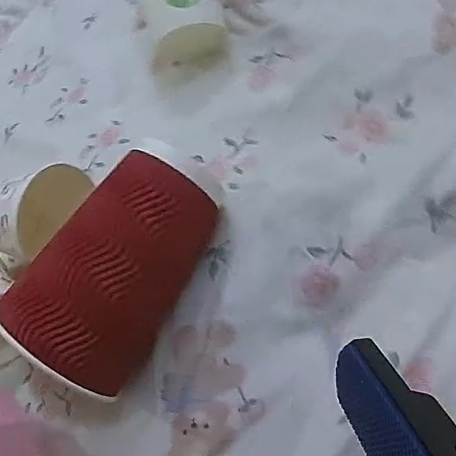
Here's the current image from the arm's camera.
Could you estimate how far the red paper cup at pixel (99, 292) is from the camera? Roughly is fine. 9 inches
How much jaw opening does the red paper cup at pixel (99, 292) require? Roughly is fine. 3 inches
Along its longest axis, how long is the red paper cup at pixel (99, 292)? Roughly is fine. 5 inches
